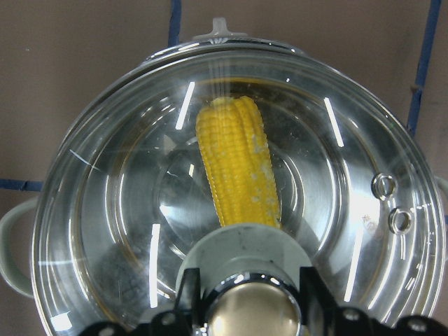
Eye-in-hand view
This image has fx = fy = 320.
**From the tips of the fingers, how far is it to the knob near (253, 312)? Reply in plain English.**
2.6 cm.

